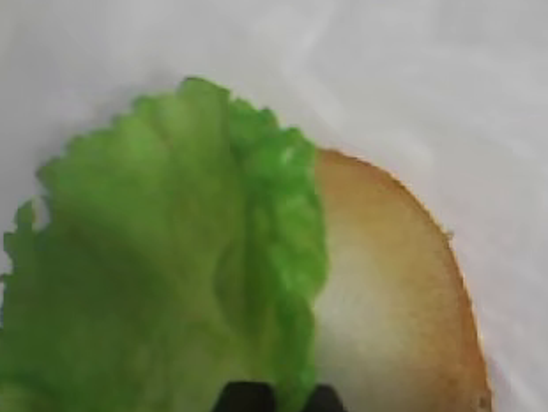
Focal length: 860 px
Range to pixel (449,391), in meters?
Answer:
About 0.158 meters
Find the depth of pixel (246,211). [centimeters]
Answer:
About 16.0 centimeters
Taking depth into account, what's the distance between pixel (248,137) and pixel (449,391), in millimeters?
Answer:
About 60 millimeters
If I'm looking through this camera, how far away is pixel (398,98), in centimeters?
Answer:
About 17.8 centimeters
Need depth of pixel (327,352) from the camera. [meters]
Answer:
About 0.160 meters
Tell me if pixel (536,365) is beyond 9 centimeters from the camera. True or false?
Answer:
True
